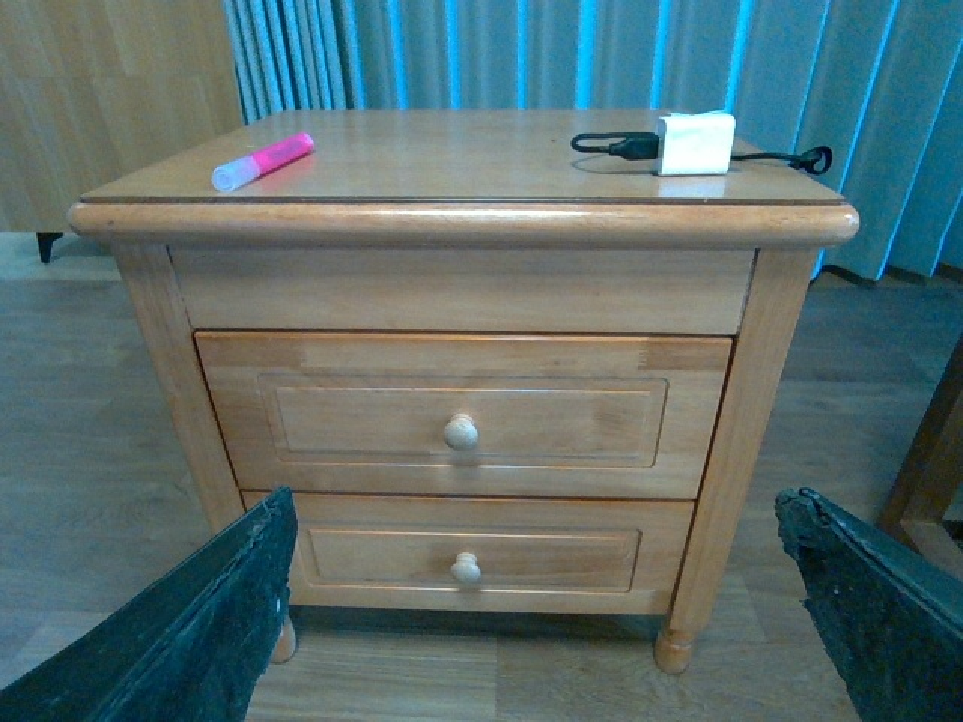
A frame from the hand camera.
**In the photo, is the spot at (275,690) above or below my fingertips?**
below

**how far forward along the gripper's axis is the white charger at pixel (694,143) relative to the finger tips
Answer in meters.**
approx. 0.340 meters

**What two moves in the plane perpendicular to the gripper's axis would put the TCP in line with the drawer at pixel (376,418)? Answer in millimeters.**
left by 88 millimeters, then down by 188 millimeters

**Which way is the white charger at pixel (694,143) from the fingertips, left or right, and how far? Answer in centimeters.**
right by 13.1 centimeters

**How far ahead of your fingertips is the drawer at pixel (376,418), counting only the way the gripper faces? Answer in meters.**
approx. 0.295 meters

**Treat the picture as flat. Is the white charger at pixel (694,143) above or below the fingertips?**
above

